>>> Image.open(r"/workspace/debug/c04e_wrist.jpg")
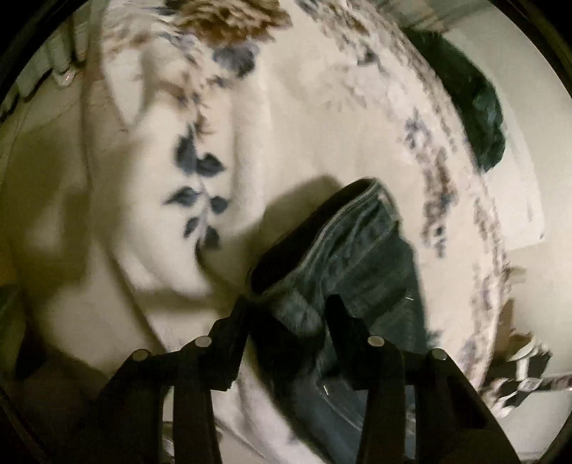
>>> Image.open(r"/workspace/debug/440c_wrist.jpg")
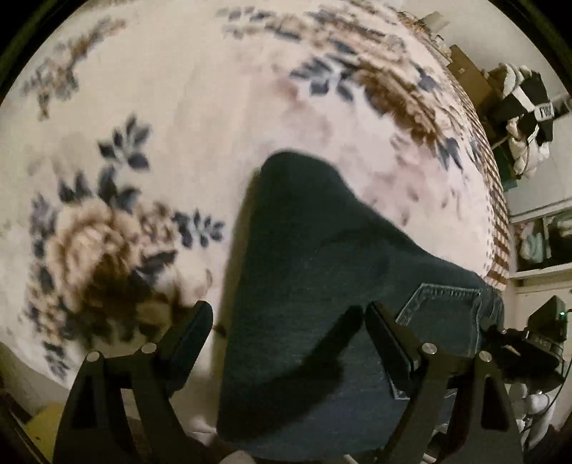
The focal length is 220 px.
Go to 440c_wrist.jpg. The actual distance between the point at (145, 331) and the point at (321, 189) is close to 175 millimetres.
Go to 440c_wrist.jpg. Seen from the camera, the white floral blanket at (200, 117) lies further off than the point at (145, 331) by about 34 millimetres.
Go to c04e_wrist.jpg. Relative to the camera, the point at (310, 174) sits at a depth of 191 millimetres.
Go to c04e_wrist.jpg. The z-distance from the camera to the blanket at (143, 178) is 116 millimetres.
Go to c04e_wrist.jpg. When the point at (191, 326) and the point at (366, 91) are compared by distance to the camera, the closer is the point at (191, 326).
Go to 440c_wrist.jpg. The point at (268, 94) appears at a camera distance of 188 millimetres.
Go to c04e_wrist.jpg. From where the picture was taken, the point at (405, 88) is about 357 millimetres away.
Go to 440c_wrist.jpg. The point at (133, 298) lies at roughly 140 millimetres from the camera.
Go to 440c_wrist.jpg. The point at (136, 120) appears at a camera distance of 152 millimetres.
